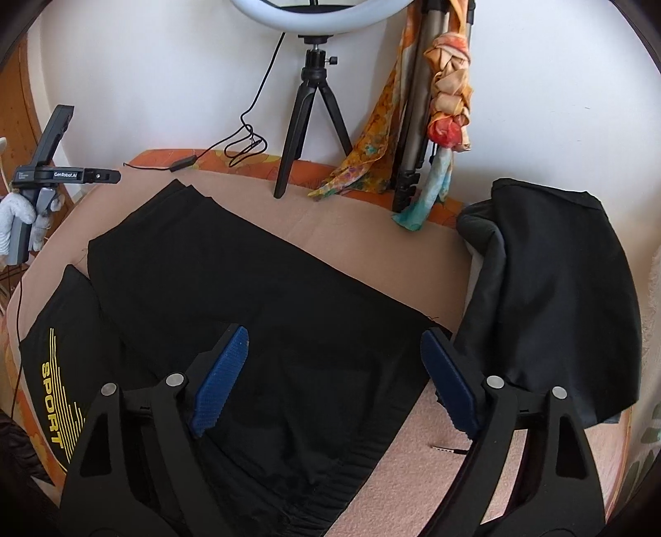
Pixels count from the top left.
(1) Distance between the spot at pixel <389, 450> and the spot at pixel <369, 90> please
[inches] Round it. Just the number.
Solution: 16
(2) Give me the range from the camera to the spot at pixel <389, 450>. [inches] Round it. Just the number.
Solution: 6
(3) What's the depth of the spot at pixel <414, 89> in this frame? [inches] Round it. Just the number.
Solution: 9
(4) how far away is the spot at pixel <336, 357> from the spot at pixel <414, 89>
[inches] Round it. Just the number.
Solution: 11
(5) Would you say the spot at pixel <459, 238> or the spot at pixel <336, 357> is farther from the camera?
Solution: spot at pixel <459, 238>
